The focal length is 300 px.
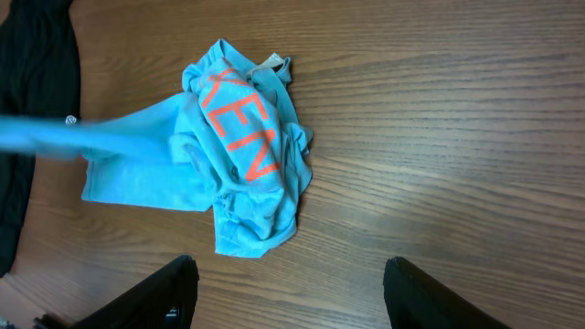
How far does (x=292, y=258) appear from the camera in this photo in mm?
355

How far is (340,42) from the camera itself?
0.34 metres

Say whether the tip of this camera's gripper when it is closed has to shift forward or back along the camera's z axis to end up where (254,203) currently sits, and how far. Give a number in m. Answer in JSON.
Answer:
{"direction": "forward", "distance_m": 0.229}

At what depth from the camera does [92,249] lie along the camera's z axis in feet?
1.67

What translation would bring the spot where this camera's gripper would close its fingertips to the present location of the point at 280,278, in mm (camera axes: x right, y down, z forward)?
(-12, 106, 266)

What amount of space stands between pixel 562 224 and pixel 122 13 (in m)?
0.66

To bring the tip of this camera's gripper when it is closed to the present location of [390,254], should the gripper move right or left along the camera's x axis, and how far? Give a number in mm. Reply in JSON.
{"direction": "right", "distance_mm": 106}

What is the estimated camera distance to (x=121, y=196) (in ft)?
1.58

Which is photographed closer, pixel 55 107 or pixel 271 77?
pixel 271 77

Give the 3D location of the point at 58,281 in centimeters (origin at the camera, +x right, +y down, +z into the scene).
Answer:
(-43.0, 22.0, 54.4)

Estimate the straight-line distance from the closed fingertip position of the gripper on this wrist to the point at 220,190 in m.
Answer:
0.24

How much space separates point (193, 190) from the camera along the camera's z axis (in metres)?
0.42

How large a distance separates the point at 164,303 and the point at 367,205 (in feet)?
0.90

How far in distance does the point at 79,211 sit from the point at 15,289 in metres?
0.26

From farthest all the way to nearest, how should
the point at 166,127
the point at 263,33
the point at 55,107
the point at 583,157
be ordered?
the point at 55,107 → the point at 166,127 → the point at 263,33 → the point at 583,157

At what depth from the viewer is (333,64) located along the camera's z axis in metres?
0.35

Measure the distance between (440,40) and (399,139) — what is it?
108 millimetres

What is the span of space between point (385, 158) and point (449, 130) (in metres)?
0.07

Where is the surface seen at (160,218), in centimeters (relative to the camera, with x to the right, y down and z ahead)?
(-19.6, 8.4, 44.7)

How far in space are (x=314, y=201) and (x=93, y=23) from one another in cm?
53.0

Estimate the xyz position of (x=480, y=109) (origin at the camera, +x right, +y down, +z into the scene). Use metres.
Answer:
(0.183, -0.052, 0.283)

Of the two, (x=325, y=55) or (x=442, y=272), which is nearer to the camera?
(x=442, y=272)

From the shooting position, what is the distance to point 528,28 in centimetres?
27.0

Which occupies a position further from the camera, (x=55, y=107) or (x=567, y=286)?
(x=55, y=107)

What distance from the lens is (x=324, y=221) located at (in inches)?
13.44

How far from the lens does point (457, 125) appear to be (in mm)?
291

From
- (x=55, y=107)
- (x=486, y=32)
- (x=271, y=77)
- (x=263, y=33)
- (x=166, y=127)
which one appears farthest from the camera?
(x=55, y=107)
